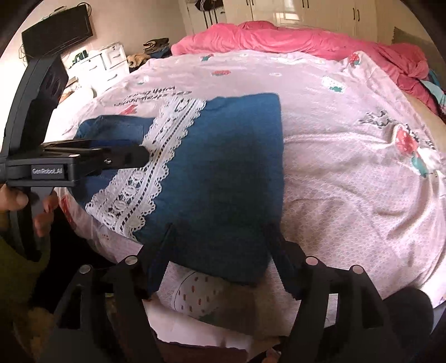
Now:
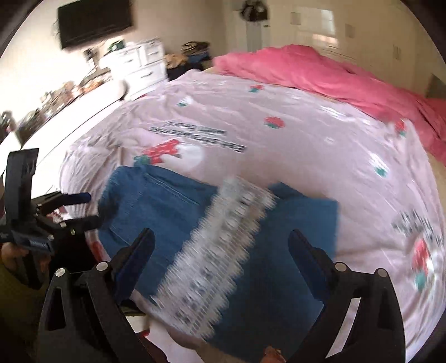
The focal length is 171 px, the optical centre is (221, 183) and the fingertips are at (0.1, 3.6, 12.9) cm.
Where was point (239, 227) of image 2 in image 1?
[173, 126]
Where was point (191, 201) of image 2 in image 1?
[137, 126]
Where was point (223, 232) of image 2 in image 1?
[159, 133]
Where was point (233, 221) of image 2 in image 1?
[167, 123]
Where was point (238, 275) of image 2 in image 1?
[171, 159]
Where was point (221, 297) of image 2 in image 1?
[154, 185]
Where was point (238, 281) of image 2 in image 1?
[171, 166]
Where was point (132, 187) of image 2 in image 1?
[91, 130]
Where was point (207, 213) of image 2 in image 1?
[149, 129]
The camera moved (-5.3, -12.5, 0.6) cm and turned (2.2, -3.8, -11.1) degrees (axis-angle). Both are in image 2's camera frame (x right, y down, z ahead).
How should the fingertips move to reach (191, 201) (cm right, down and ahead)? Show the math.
Same point in image 1: (137, 126)
Lens distortion: too large to triangulate
Depth ≈ 23.5 cm
Right of the camera = (x − centre x) × depth ÷ focal length = (191 − 221) × 23.5 ÷ 171 = -4.1 cm
Down from the camera = (y − centre y) × depth ÷ focal length = (201 − 183) × 23.5 ÷ 171 = 2.5 cm
From the fingertips = (right, down, depth) − fingertips = (-4.1, 2.5, 23.5) − (0.1, 3.6, 12.9) = (-4.2, -1.1, 10.6) cm
Between the fingers? no
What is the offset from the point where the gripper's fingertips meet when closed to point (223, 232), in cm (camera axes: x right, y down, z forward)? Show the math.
Same point in image 1: (159, 133)
Lens distortion: small
Without the rotation = (159, 133) rotated by (-2.2, 3.8, 11.1) degrees = (182, 131)
Parallax in y = 131 − 232 = -101 px
Pixels from centre = 131 − 183 = -52 px
Depth = (focal length × move down − pixels from centre × move ahead) ÷ parallax = (171 × (-12.5) − (-52) × 0.6) ÷ (-101) = (-2137.5 − (-31.2)) ÷ (-101) = -2106.3 ÷ (-101) = 20.9 cm
Right of the camera = (x − centre x) × depth ÷ focal length = (223 − 221) × 20.9 ÷ 171 = 0.2 cm
Down from the camera = (y − centre y) × depth ÷ focal length = (232 − 183) × 20.9 ÷ 171 = 6.0 cm
From the fingertips = (right, down, depth) − fingertips = (0.2, 6.0, 20.9) − (0.1, 3.6, 12.9) = (0.1, 2.4, 8.0) cm
Between the fingers? no
